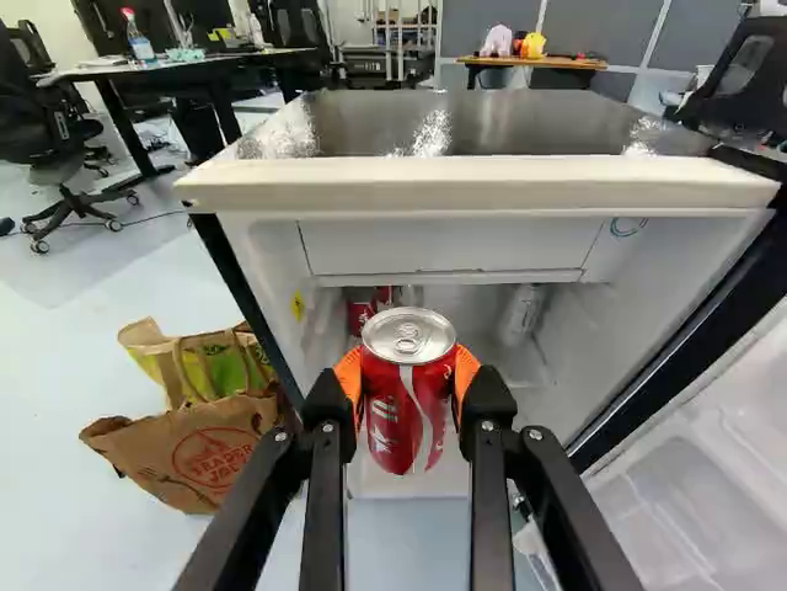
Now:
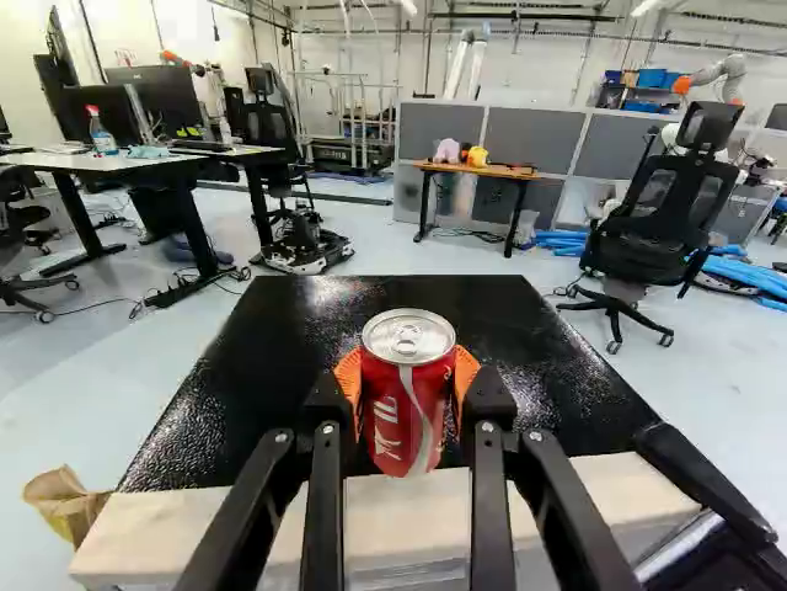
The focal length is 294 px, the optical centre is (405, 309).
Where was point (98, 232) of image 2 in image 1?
[148, 154]
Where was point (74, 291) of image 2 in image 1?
[135, 205]
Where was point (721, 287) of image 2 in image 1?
out of view
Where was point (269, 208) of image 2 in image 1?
hidden
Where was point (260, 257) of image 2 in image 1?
hidden
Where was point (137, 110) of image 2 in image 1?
[170, 8]
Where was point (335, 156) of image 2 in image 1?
[368, 69]
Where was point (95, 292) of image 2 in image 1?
[153, 206]
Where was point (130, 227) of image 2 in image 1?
[176, 150]
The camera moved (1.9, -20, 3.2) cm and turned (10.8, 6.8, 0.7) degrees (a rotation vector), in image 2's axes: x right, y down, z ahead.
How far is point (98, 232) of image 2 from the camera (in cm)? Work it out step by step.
Match in image 1: (148, 154)
Lens distortion: too large to triangulate
Depth by eye ~ 268.2 cm
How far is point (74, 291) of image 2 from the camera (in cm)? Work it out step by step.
Match in image 1: (135, 205)
Lens distortion: too large to triangulate
Depth by eye ~ 184.2 cm
